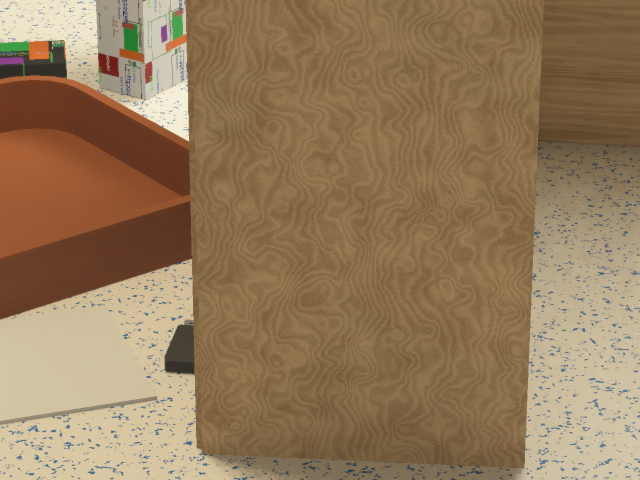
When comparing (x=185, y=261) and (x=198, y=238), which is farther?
(x=185, y=261)

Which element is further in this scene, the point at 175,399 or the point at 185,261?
the point at 185,261

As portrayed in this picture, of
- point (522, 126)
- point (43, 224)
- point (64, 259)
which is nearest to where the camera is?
point (522, 126)

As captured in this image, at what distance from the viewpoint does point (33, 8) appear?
5.781ft

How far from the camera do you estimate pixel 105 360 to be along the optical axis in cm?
127.2

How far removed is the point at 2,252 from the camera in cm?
131.2

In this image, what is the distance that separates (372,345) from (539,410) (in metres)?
0.117

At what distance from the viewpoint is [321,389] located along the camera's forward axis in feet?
3.836

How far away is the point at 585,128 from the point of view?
1527 mm

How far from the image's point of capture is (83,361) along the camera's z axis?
1.271 meters

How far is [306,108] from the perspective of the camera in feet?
3.637

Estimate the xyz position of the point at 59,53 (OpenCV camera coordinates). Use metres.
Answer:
(-0.167, -0.120, 1.576)

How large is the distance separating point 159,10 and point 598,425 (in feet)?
1.664

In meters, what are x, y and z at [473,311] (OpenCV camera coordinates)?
(0.072, 0.033, 1.145)

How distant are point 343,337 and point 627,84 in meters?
0.421

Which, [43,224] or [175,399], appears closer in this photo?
[175,399]

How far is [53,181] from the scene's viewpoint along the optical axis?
1.478m

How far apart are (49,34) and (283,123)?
632 millimetres

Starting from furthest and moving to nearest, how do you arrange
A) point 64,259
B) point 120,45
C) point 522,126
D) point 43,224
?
point 120,45, point 43,224, point 64,259, point 522,126

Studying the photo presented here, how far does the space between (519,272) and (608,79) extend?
40.3cm

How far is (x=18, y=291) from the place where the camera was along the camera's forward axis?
1.320 metres

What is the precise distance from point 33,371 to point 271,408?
5.95 inches

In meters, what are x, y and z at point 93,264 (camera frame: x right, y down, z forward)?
(-0.124, 0.013, 1.345)
